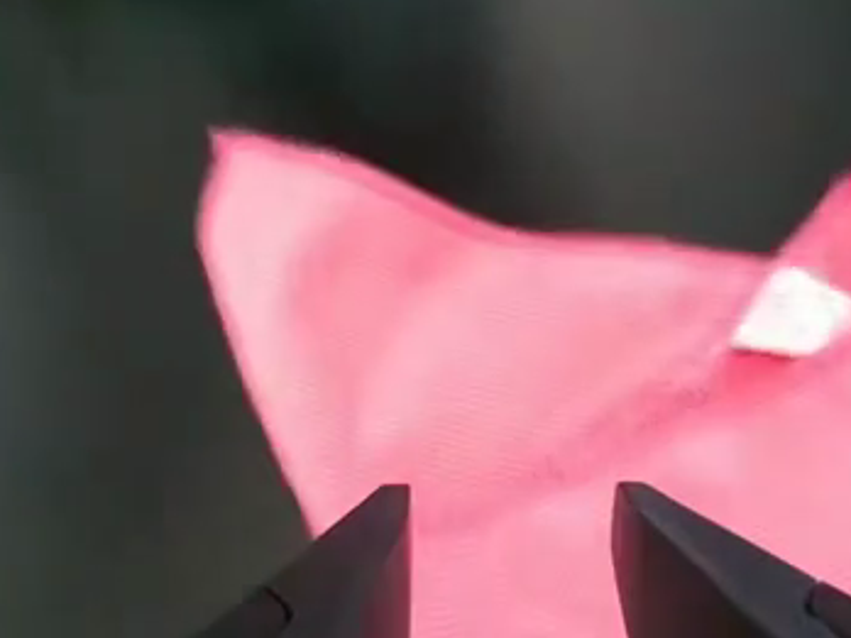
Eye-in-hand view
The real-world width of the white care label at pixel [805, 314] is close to 0.021 m.
